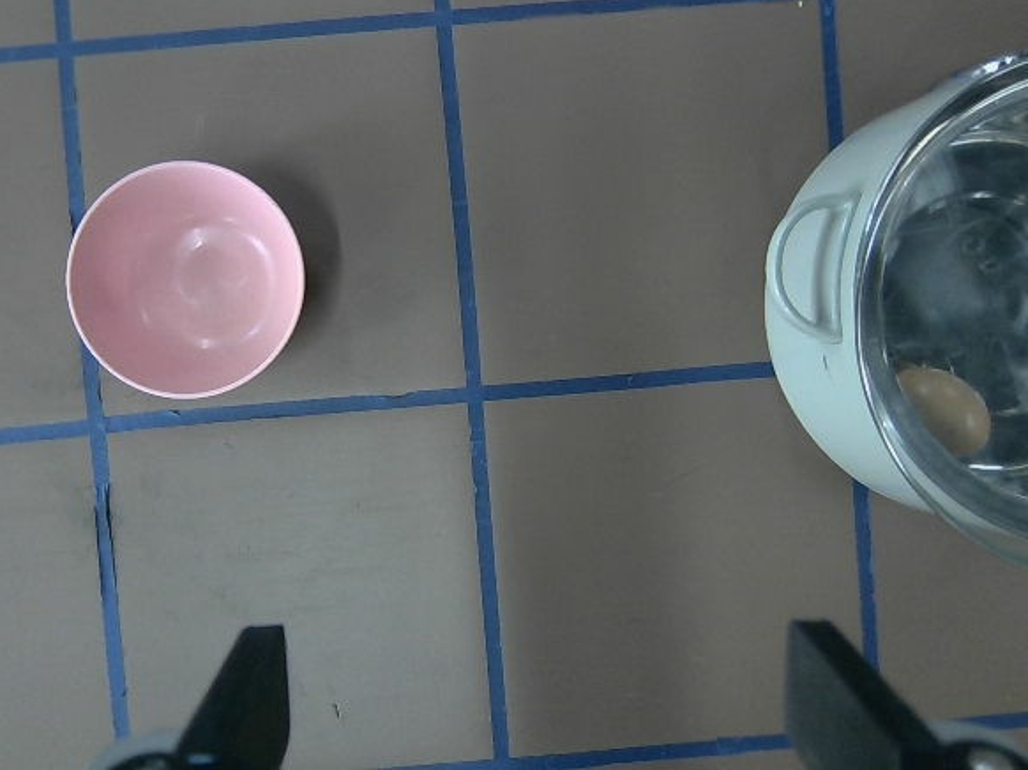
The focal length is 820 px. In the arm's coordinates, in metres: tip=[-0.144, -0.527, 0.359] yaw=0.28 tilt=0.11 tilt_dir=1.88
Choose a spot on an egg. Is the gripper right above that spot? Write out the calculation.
Egg: at (951, 408)
Going straight down, the gripper lands at: (490, 440)
Gap right in the picture ≈ 0.249 m
Gap up in the picture ≈ 0.022 m
Picture right, in the arm's axes = (cos(yaw), sin(yaw)) = (cos(0.28), sin(0.28)) = (0.961, 0.276)
Picture up, in the arm's axes = (-sin(yaw), cos(yaw)) = (-0.276, 0.961)
Move = gap right * picture right + gap up * picture up = 0.249 * (0.961, 0.276) + 0.022 * (-0.276, 0.961) = (0.233, 0.090) m
Target = tip + move = (-0.144, -0.527) + (0.233, 0.090) = (0.089, -0.437) m
Length of the move = sqrt(0.233^2 + 0.090^2) = 0.250 m
Lined up (within 0.02 m)? 0.250 >= 0.02, so no
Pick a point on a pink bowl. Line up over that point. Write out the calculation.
Pink bowl: at (186, 274)
Going straight down, the gripper lands at: (490, 440)
Gap right in the picture ≈ -0.190 m
Gap up in the picture ≈ 0.107 m
Picture right, in the arm's axes = (cos(yaw), sin(yaw)) = (cos(0.28), sin(0.28)) = (0.961, 0.276)
Picture up, in the arm's axes = (-sin(yaw), cos(yaw)) = (-0.276, 0.961)
Move = gap right * picture right + gap up * picture up = -0.190 * (0.961, 0.276) + 0.107 * (-0.276, 0.961) = (-0.212, 0.050) m
Target = tip + move = (-0.144, -0.527) + (-0.212, 0.050) = (-0.356, -0.477) m
Length of the move = sqrt((-0.212)^2 + 0.050^2) = 0.218 m
Lined up already (within 0.02 m)? 0.218 >= 0.02, so no
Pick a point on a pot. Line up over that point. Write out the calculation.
Pot: at (924, 364)
Going straight down, the gripper lands at: (490, 440)
Gap right in the picture ≈ 0.258 m
Gap up in the picture ≈ 0.046 m
Picture right, in the arm's axes = (cos(yaw), sin(yaw)) = (cos(0.28), sin(0.28)) = (0.961, 0.276)
Picture up, in the arm's axes = (-sin(yaw), cos(yaw)) = (-0.276, 0.961)
Move = gap right * picture right + gap up * picture up = 0.258 * (0.961, 0.276) + 0.046 * (-0.276, 0.961) = (0.235, 0.115) m
Target = tip + move = (-0.144, -0.527) + (0.235, 0.115) = (0.091, -0.412) m
Length of the move = sqrt(0.235^2 + 0.115^2) = 0.262 m
Lined up already (within 0.02 m)? 0.262 >= 0.02, so no
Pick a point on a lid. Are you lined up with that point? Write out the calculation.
Lid: at (944, 253)
Going straight down, the gripper lands at: (490, 440)
Gap right in the picture ≈ 0.269 m
Gap up in the picture ≈ 0.111 m
Picture right, in the arm's axes = (cos(yaw), sin(yaw)) = (cos(0.28), sin(0.28)) = (0.961, 0.276)
Picture up, in the arm's axes = (-sin(yaw), cos(yaw)) = (-0.276, 0.961)
Move = gap right * picture right + gap up * picture up = 0.269 * (0.961, 0.276) + 0.111 * (-0.276, 0.961) = (0.228, 0.181) m
Target = tip + move = (-0.144, -0.527) + (0.228, 0.181) = (0.084, -0.346) m
Length of the move = sqrt(0.228^2 + 0.181^2) = 0.291 m
Lined up (within 0.02 m)? 0.291 >= 0.02, so no
